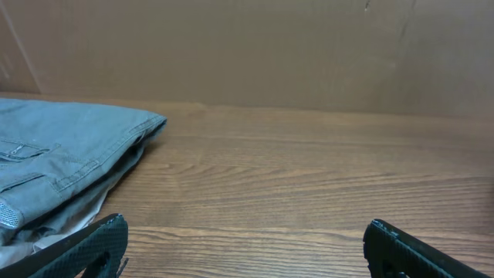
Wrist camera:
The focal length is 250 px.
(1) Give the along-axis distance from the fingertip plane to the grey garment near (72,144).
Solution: 19.6 centimetres
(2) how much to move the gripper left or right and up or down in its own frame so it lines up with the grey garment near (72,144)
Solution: 21.2 centimetres left, 6.4 centimetres down
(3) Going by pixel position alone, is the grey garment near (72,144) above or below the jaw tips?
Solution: above
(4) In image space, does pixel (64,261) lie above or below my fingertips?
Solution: below
